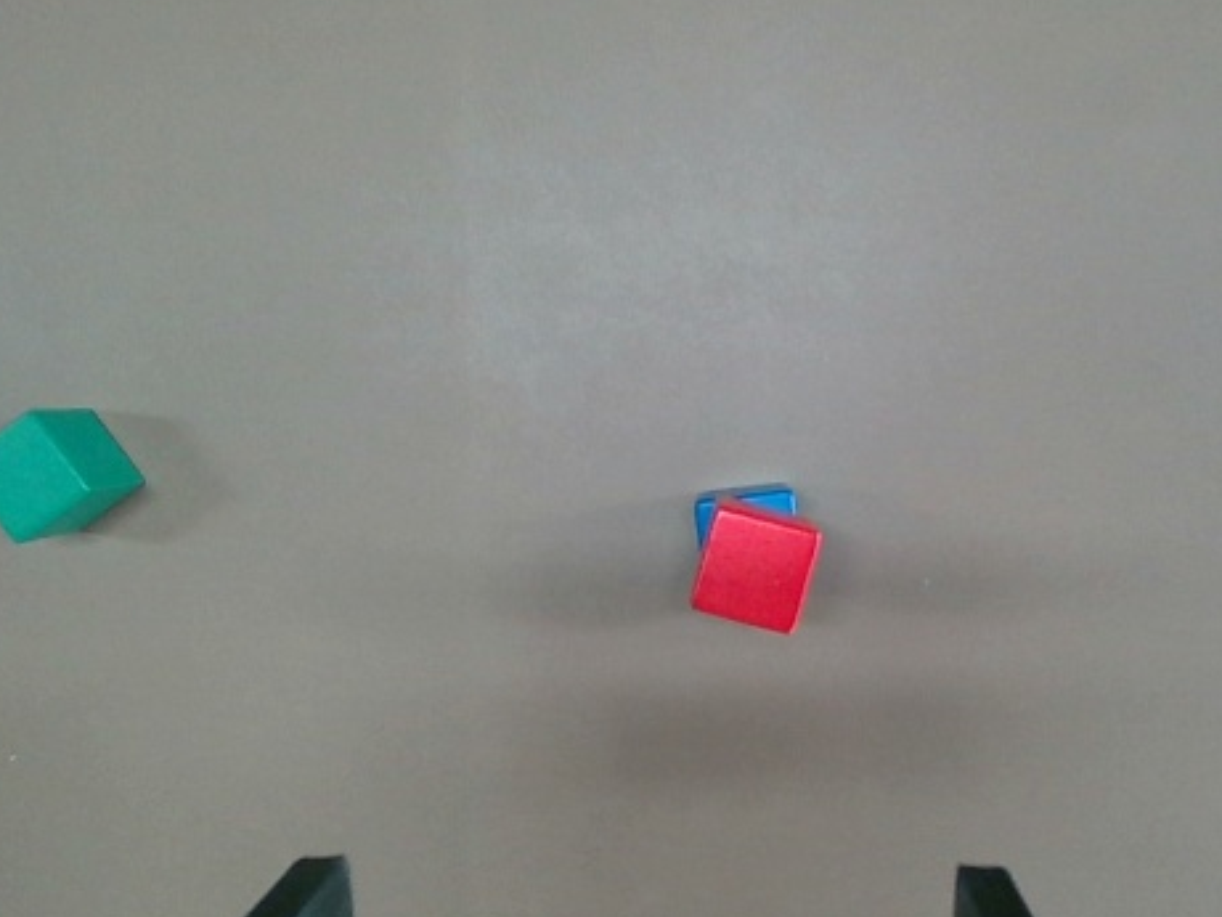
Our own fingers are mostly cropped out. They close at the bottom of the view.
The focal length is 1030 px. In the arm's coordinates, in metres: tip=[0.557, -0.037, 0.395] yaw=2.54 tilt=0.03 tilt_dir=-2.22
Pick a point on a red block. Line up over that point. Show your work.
Red block: at (756, 571)
Going straight down, the gripper lands at: (699, 588)
Gap right in the image ≈ 0.026 m
Gap up in the image ≈ 0.008 m
Image right, in the arm's axes = (cos(yaw), sin(yaw)) = (cos(2.54), sin(2.54)) = (-0.824, 0.566)
Image up, in the arm's axes = (-sin(yaw), cos(yaw)) = (-0.566, -0.824)
Move = gap right × image right + gap up × image up = 0.026 × (-0.824, 0.566) + 0.008 × (-0.566, -0.824) = (-0.026, 0.008) m
New position = tip + move = (0.557, -0.037) + (-0.026, 0.008) = (0.531, -0.029) m
Distance to move = √((-0.026)² + 0.008²) = 0.027 m
Lined up before the move (within 0.02 m)? 0.027 ≥ 0.02, so no
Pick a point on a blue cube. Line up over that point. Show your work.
Blue cube: at (780, 502)
Going straight down, the gripper lands at: (699, 588)
Gap right in the image ≈ 0.039 m
Gap up in the image ≈ 0.035 m
Image right, in the arm's axes = (cos(yaw), sin(yaw)) = (cos(2.54), sin(2.54)) = (-0.824, 0.566)
Image up, in the arm's axes = (-sin(yaw), cos(yaw)) = (-0.566, -0.824)
Move = gap right × image right + gap up × image up = 0.039 × (-0.824, 0.566) + 0.035 × (-0.566, -0.824) = (-0.052, -0.007) m
New position = tip + move = (0.557, -0.037) + (-0.052, -0.007) = (0.505, -0.044) m
Distance to move = √((-0.052)² + (-0.007)²) = 0.052 m
Lined up before the move (within 0.02 m)? 0.052 ≥ 0.02, so no
